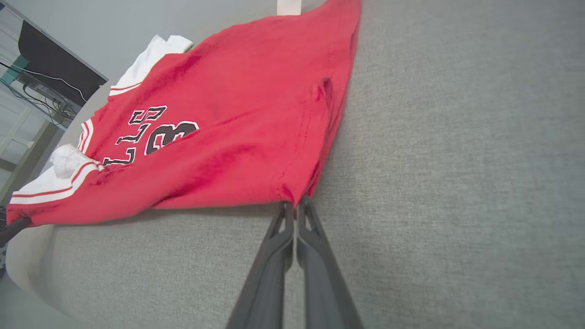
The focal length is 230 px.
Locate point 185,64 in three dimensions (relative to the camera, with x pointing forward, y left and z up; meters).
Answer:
(0.272, 0.130, 0.143)

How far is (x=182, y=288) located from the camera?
161mm

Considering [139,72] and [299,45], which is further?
[139,72]

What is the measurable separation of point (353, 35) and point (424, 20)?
5.1 centimetres

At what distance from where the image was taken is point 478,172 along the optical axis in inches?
4.27

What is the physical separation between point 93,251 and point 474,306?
1.066 feet

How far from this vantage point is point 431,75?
0.448ft

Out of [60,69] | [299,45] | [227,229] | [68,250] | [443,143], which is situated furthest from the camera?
[60,69]

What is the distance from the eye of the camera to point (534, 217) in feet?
0.306

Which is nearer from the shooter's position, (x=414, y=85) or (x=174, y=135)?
(x=414, y=85)

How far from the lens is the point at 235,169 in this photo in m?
0.170

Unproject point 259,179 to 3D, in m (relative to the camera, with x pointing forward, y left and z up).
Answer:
(0.155, 0.023, 0.002)

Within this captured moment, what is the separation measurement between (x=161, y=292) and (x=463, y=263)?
0.642 ft

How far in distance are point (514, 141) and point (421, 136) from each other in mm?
42

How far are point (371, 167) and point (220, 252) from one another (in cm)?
11.4

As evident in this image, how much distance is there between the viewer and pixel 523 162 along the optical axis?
102 millimetres

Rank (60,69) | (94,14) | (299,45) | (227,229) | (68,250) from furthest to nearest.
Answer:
(60,69), (94,14), (68,250), (299,45), (227,229)

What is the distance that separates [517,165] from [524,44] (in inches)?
2.98

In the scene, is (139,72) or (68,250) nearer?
(68,250)

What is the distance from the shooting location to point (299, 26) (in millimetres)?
215

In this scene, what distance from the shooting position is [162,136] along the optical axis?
234 millimetres

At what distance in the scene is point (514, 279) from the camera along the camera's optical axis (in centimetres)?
8.7

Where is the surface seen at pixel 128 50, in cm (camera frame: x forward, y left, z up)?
(79.5, 59.6, 47.9)
